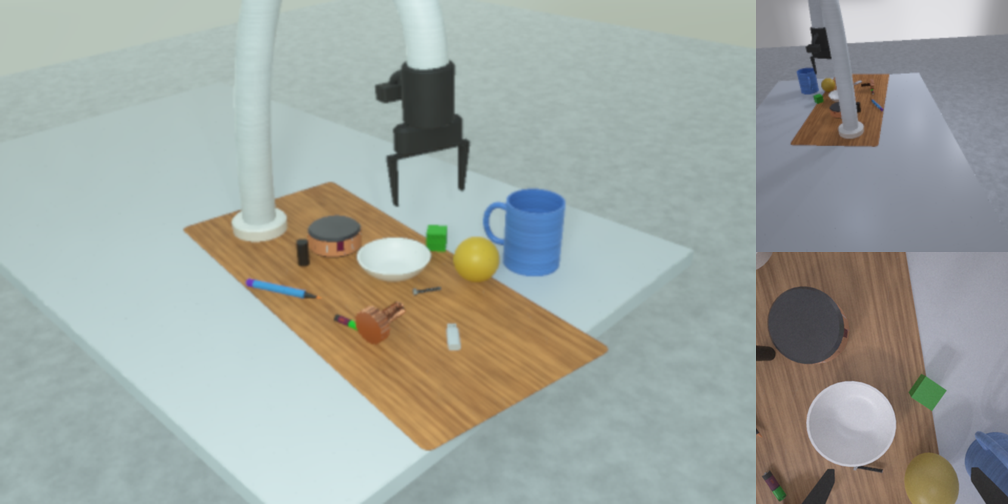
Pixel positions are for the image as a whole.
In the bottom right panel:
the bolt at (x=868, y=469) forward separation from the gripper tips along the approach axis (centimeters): 11
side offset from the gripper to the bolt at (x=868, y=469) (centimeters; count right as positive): -4
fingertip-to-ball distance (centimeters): 8
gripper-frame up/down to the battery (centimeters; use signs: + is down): +9
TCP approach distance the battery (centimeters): 10
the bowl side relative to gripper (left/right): left
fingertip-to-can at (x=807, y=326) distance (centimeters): 18
